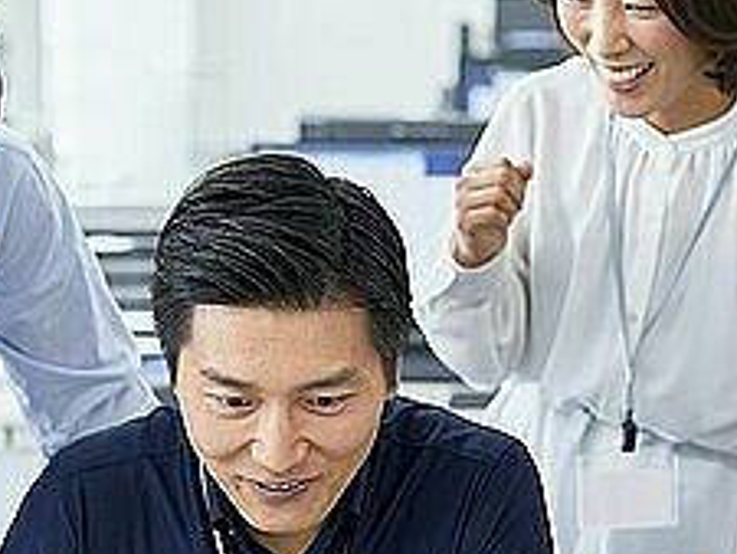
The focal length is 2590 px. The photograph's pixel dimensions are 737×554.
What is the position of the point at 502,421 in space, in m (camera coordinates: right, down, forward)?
(0.16, 0.17, 3.04)

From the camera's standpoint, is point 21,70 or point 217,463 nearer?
point 217,463

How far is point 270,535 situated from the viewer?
209cm

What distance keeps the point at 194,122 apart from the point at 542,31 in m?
5.24

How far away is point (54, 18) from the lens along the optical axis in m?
13.4

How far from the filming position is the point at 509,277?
2.79 m

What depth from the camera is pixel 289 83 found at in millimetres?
14667

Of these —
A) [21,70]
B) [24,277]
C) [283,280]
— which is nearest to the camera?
[283,280]

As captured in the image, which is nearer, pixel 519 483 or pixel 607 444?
pixel 519 483

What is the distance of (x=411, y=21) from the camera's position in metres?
14.5

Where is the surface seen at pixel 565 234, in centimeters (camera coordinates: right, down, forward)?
(21, -5, 282)

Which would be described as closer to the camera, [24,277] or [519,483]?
[519,483]

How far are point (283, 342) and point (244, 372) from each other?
37mm

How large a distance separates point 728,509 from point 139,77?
11.1m

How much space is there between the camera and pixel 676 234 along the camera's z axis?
9.05ft

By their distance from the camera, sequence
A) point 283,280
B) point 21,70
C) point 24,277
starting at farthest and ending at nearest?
point 21,70 → point 24,277 → point 283,280

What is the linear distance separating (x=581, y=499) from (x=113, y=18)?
11334 millimetres

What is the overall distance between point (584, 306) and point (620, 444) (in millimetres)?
156

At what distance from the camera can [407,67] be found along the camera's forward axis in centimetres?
1455

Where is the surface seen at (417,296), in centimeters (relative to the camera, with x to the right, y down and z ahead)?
(5, 2, 278)

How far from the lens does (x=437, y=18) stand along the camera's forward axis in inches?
571

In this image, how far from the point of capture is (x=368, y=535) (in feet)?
6.85

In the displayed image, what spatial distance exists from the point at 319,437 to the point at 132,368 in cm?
70
